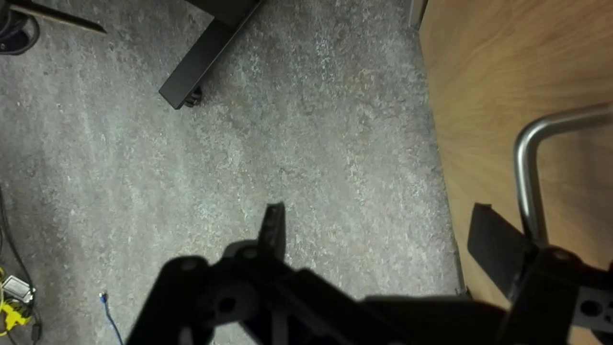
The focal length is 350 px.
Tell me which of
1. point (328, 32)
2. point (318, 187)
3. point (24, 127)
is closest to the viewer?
point (328, 32)

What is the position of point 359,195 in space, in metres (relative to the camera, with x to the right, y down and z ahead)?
(0.134, 0.057, 0.924)

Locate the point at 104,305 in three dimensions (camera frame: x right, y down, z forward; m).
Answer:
(-0.689, 0.444, 1.188)

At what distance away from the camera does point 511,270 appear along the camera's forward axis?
128 mm

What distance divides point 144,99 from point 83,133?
9.94 inches

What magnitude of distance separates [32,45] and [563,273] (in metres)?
1.43

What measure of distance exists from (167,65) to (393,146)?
66.6 centimetres

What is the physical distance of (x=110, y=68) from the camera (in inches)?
41.05

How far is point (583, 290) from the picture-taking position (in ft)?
0.36

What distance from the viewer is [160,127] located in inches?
40.69

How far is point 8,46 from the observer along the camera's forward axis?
1107 millimetres

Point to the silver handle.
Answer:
[527,177]

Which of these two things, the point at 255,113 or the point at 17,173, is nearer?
the point at 255,113

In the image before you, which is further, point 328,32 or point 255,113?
point 255,113

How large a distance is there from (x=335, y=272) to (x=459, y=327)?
915mm

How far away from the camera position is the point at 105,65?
3.426 feet

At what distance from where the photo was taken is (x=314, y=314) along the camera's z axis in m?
0.08

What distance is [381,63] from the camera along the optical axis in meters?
0.86
